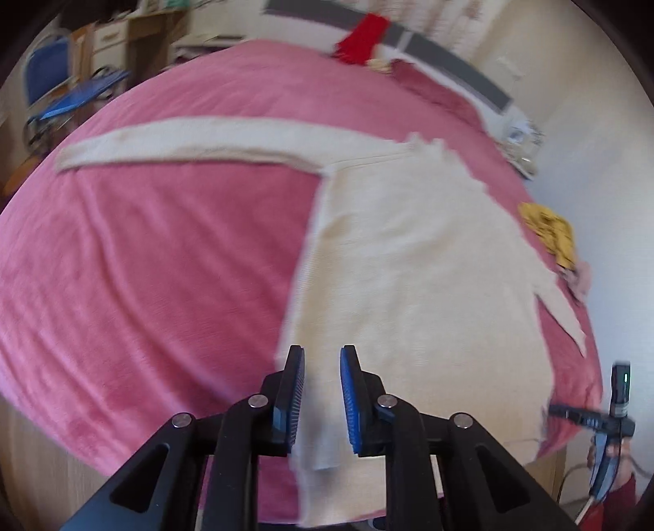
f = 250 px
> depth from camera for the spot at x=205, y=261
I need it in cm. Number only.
20.8
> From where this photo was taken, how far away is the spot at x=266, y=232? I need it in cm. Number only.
24.2
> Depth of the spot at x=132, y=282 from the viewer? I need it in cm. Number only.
17.8
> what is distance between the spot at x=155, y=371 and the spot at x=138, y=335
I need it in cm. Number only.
3.4
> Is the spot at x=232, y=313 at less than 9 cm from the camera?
No.
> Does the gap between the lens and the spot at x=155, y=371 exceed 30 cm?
No.
